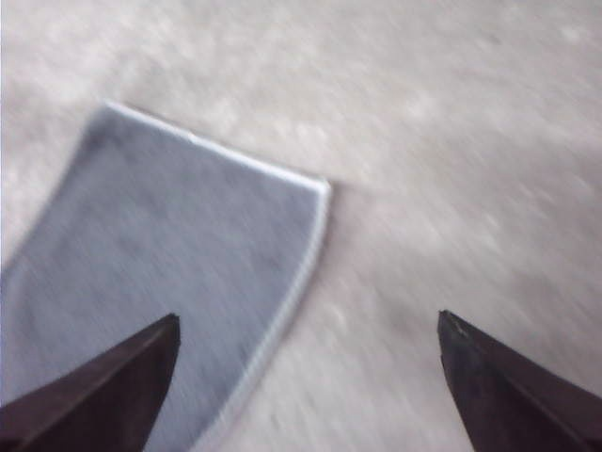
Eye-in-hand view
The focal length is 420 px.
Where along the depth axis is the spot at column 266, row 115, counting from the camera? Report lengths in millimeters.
I'd estimate 289 millimeters.
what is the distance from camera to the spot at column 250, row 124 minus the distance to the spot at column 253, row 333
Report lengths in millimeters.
Depth difference is 61 millimeters.
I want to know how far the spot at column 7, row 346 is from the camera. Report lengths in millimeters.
It's roughly 282 millimeters from the lens.
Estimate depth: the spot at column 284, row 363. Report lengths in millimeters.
The depth is 218 millimeters.
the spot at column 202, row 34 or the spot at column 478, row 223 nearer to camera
The nearer one is the spot at column 478, row 223.
